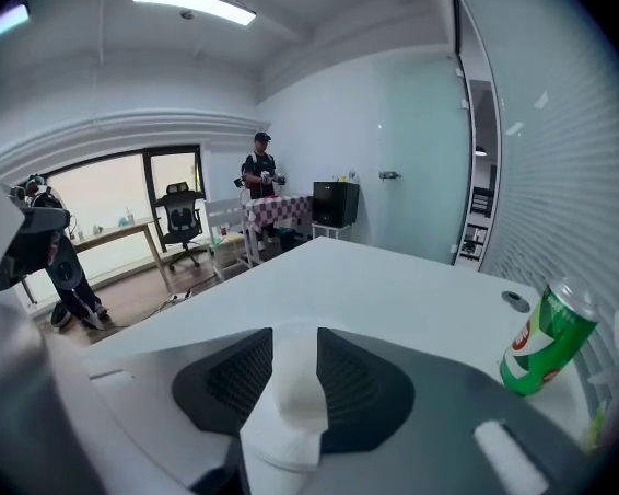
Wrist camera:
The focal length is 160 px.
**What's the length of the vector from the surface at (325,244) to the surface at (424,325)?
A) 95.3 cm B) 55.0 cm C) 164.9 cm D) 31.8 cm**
D)

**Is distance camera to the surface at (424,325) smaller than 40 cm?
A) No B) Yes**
B)

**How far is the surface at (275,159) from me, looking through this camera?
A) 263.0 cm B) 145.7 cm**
A)

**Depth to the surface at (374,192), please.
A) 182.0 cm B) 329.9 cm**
A)

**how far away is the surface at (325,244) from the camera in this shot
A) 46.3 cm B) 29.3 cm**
A)

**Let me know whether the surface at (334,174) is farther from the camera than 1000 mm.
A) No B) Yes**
B)

